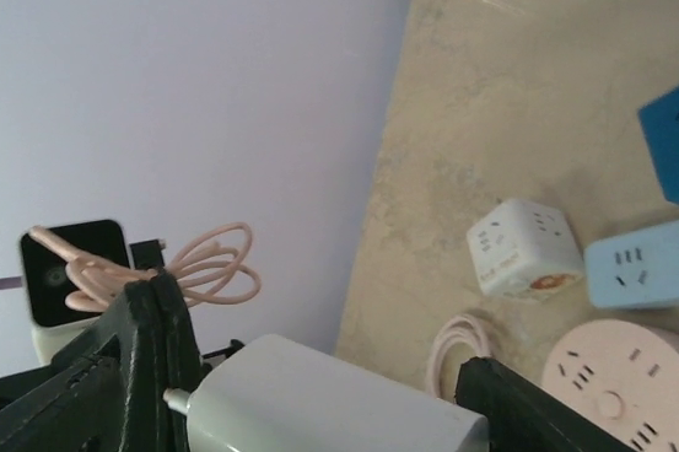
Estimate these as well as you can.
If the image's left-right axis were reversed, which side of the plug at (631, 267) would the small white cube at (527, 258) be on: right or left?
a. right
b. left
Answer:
a. right
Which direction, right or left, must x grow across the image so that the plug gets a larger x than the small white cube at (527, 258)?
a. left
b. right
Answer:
b. right
